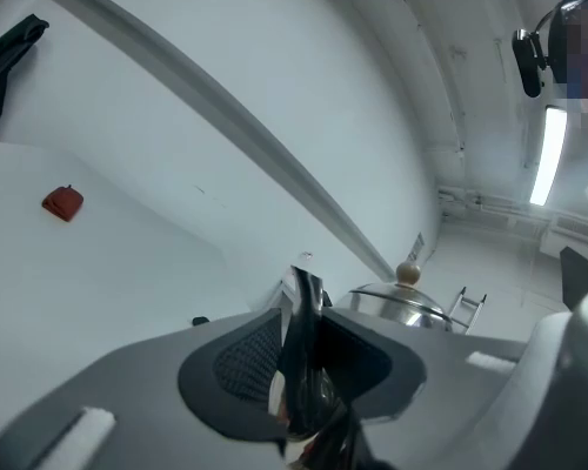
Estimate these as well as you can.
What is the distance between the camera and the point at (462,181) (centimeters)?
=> 187.8
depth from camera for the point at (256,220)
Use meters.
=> 1.172
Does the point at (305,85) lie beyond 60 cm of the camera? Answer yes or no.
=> yes
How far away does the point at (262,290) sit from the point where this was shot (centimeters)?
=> 135.9
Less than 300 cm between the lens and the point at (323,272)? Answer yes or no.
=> yes
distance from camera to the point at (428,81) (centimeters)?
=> 115.7
